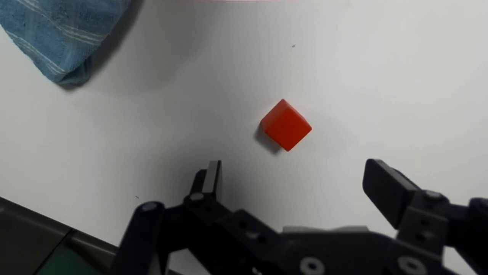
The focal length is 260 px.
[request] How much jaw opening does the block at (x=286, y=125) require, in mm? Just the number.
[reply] 63
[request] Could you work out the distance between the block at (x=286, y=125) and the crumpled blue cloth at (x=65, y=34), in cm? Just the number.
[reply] 30.0
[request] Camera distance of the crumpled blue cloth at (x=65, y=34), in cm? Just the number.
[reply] 31.3
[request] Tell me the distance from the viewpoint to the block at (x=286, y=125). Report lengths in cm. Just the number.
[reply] 36.6
